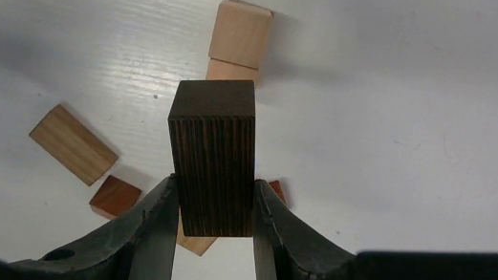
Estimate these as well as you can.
**Of the dark brown block located at x=117, y=195 and the dark wooden block located at x=212, y=117, which has the smaller depth?**
The dark wooden block

**Which lies at a shorter distance from the camera: the brown wooden block located at x=59, y=133 or the tan block located at x=218, y=71?**
The tan block

**What's the minimum gripper opening that fits around the dark wooden block located at x=212, y=117?**
29 millimeters

**How wide should I open the fingers to get around the brown wooden block located at x=59, y=133?**
32 millimeters

**How much does the brown wooden block located at x=59, y=133 measure along its longest side?**
58 millimeters

**Quick question, how long is the dark wooden block located at x=212, y=117?**
64 millimeters

